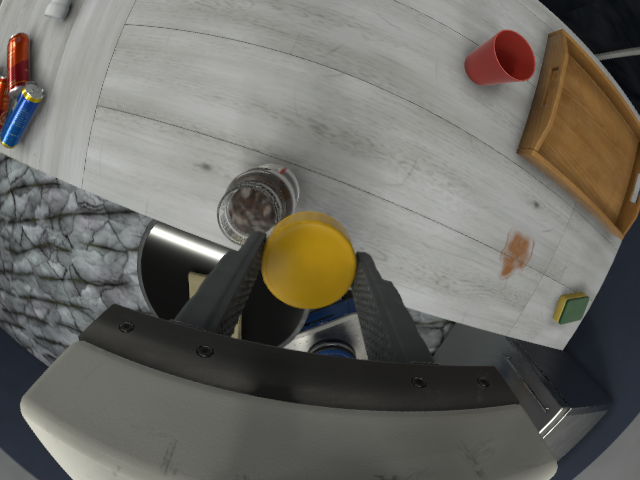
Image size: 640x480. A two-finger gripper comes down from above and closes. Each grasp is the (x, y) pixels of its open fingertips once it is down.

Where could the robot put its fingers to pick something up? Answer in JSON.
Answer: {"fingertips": [[476, 38], [500, 90]]}

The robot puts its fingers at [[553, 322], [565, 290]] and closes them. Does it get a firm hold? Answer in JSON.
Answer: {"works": true}

